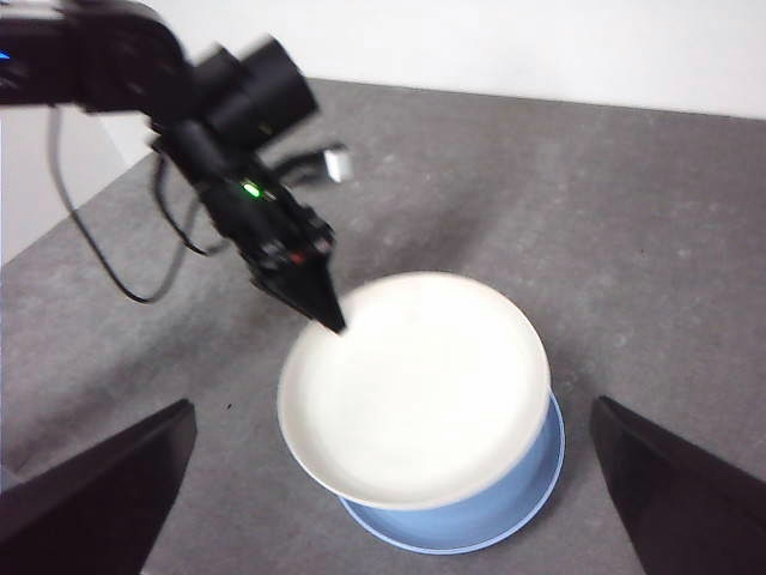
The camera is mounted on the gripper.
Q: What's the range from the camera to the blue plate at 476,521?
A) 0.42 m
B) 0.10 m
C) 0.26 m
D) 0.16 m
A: A)
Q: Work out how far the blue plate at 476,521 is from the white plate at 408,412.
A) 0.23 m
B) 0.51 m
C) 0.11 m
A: C)
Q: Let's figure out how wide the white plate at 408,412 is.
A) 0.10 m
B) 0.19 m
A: B)
